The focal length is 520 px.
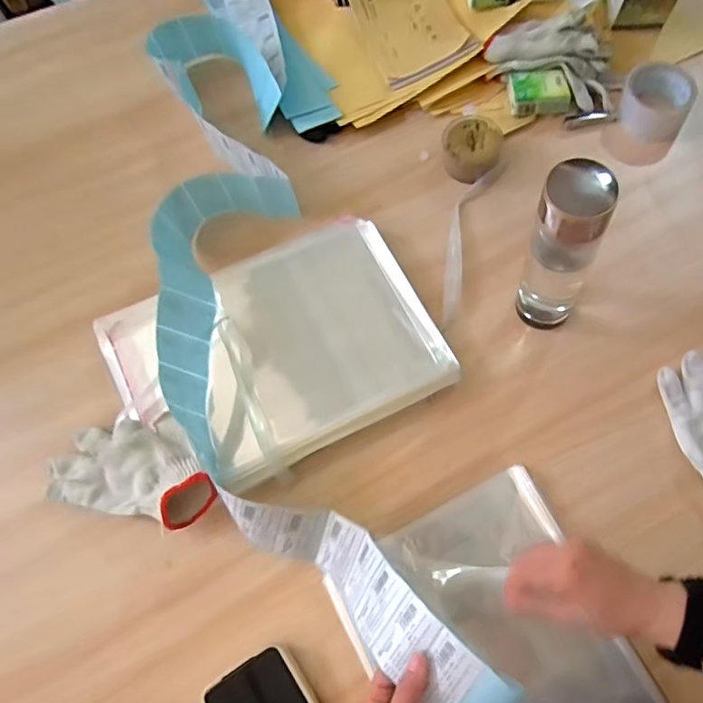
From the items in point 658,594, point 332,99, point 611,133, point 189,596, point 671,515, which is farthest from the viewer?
point 332,99

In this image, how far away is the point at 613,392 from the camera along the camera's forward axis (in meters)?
0.544

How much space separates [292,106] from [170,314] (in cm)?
34.8

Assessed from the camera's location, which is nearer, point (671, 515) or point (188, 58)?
point (671, 515)

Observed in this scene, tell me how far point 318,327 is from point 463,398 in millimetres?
189

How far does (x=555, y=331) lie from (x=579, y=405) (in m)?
0.091

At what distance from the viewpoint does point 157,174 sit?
2.547 feet

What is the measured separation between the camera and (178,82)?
2.569 ft

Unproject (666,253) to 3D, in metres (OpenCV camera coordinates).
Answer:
(0.391, -0.120, 0.606)

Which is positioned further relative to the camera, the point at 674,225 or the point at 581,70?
the point at 581,70

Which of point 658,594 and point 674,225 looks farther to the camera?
point 674,225

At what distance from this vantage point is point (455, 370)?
22.04 inches

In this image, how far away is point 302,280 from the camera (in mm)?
659

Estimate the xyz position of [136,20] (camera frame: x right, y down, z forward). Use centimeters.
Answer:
(-27.1, -43.2, 84.3)

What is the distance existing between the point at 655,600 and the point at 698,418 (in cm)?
25.3

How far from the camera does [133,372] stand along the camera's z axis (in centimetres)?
62.0

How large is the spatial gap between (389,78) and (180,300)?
1.401 ft

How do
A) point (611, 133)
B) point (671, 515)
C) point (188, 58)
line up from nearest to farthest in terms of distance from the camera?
point (671, 515) < point (611, 133) < point (188, 58)

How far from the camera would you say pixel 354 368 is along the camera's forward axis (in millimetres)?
603

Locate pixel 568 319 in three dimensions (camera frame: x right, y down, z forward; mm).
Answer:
(254, -35, 579)

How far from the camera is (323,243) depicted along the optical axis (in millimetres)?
669

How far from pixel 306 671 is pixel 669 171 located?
724 mm

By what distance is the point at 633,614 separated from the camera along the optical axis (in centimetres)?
32.2
